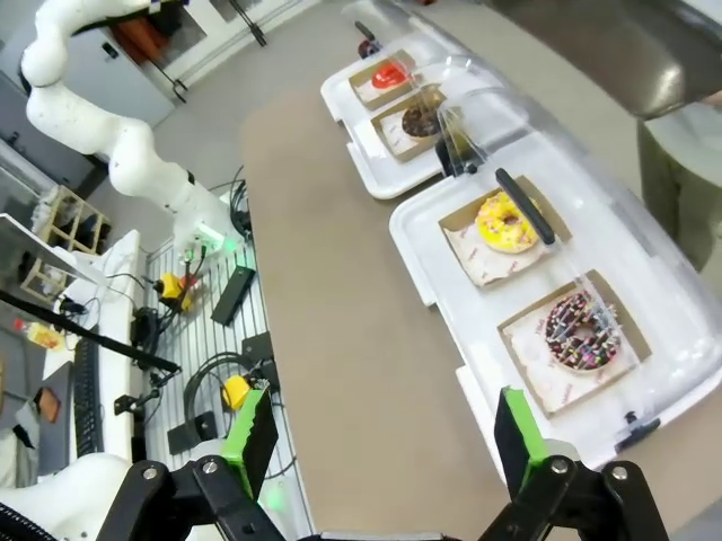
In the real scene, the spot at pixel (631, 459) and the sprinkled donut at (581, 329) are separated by 0.5 ft, point to point.
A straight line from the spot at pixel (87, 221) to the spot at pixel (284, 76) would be 6.2 ft long.
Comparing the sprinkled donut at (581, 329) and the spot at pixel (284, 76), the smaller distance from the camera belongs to the sprinkled donut at (581, 329).
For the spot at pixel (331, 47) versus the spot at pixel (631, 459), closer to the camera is the spot at pixel (631, 459).
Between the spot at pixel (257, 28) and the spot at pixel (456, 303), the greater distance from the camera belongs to the spot at pixel (257, 28).
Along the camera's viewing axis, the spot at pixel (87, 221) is 8.8 ft out.
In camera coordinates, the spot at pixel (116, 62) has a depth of 8.6 ft.
